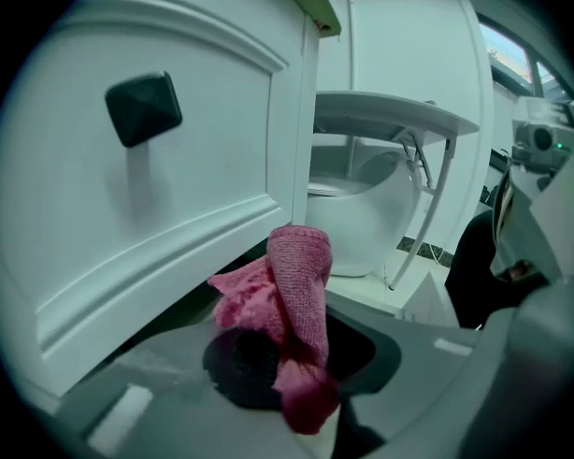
Operator: Using depth, how far is the surface at <235, 145> from the surface at <181, 276> (centimeters)? A rough figure will do. Leave out the unit.
Robot: 10
Operator: Length of the straight line joining the surface at <350, 280> and the surface at <244, 247> (centimeters)? A rough figure will do. Leave out the unit.
Robot: 68
Operator: Where along the depth axis is the surface at <350, 280>, counting from the camera (centimeters)? A rough figure will do. Leave out the unit.
Robot: 66
Operator: Which is the closer of the two, the surface at <264, 164> or the surface at <235, 145>?
Robot: surface at <235, 145>
Operator: Distance from camera: which is greater, the surface at <409, 138> or the surface at <244, 247>?
Robot: surface at <409, 138>
Operator: Q: distance between the surface at <409, 138> and the surface at <359, 130> (centimeters)? A rough figure will do. Leave out the unit.
Robot: 25
Operator: Which is at less depth: the surface at <359, 130> or the surface at <181, 276>?
Robot: surface at <181, 276>
